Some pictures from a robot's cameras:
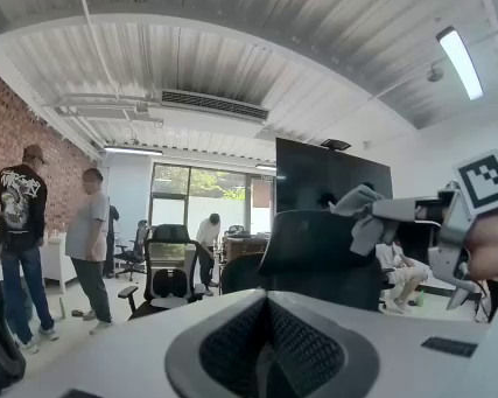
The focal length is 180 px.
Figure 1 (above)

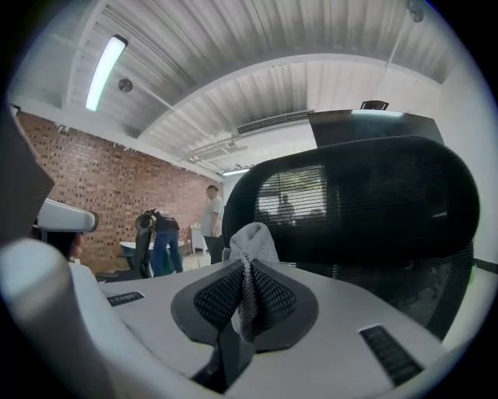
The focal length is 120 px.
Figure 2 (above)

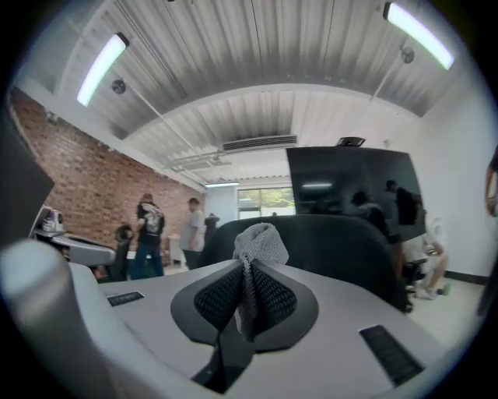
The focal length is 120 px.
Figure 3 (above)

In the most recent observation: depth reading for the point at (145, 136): 2.4 metres
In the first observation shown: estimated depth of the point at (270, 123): 3.8 metres
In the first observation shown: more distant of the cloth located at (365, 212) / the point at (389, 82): the point at (389, 82)
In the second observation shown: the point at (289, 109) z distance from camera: 2.3 metres
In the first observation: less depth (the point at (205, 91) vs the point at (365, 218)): the point at (365, 218)
